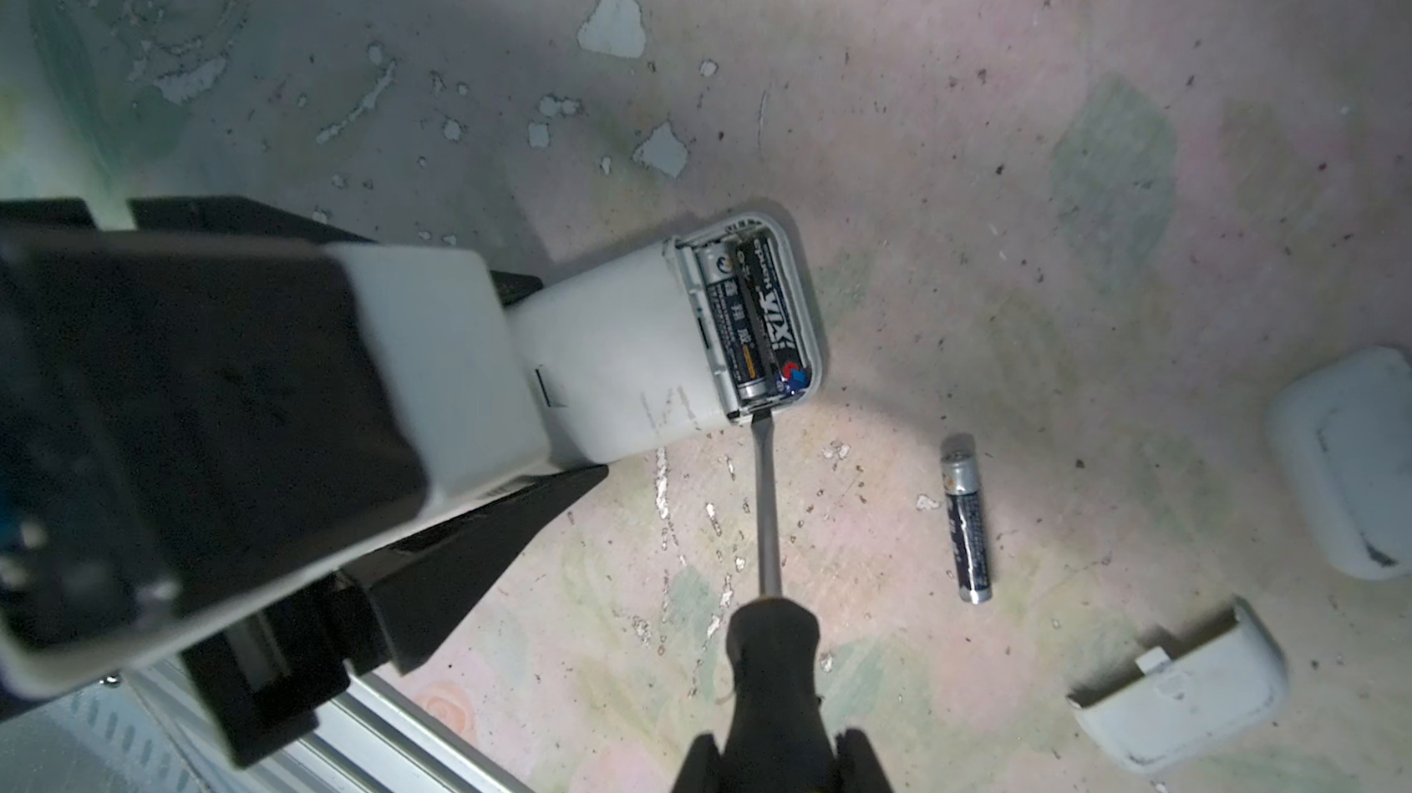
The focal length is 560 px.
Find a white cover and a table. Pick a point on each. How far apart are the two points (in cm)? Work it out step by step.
White cover: at (1182, 695), depth ≈ 16.4 cm
Table: at (1086, 174), depth ≈ 15.2 cm
Difference across the image ≈ 14.0 cm
Depth difference = 16.4 - 15.2 = 1.2 cm
Total distance = √(difference across the image² + depth difference²) = √(14.0² + 1.2²) = 14.1 cm
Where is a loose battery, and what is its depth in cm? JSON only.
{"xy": [966, 520], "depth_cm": 16.6}
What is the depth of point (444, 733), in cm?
23.5
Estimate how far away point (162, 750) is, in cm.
26.7
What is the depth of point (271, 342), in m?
0.055
